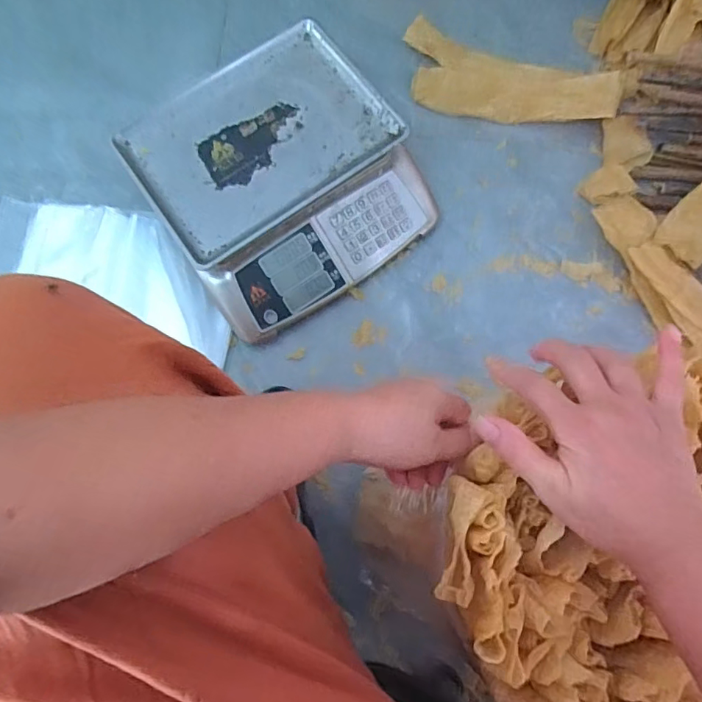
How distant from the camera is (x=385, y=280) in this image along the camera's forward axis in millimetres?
743

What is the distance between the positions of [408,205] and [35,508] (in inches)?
24.58

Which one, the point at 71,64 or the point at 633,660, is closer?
the point at 633,660

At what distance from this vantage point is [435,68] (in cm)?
82.7

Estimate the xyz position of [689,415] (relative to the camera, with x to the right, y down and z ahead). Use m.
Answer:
(0.224, 0.043, 0.338)

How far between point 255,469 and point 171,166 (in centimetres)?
55.4

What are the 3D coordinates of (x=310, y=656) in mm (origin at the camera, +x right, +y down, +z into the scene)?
(-26, 193, 322)

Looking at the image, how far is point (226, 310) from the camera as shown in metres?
0.700

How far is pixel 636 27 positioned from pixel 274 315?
0.726 meters

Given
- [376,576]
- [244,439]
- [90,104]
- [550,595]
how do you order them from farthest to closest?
1. [90,104]
2. [376,576]
3. [550,595]
4. [244,439]

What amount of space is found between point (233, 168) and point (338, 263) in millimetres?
189

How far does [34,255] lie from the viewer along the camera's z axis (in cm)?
74.7

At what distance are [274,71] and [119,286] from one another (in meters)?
0.374

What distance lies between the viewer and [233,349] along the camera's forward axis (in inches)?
28.51

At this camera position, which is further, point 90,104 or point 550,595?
point 90,104

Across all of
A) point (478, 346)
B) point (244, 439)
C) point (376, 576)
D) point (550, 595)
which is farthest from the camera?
point (478, 346)

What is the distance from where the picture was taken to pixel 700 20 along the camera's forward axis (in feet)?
2.441

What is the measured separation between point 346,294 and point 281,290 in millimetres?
96

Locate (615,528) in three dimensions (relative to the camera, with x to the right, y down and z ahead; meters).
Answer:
(0.147, 0.098, 0.283)

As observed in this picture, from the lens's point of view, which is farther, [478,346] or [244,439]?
[478,346]

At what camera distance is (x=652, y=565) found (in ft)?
0.884

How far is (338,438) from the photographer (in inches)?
11.72

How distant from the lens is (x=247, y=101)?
0.709 meters
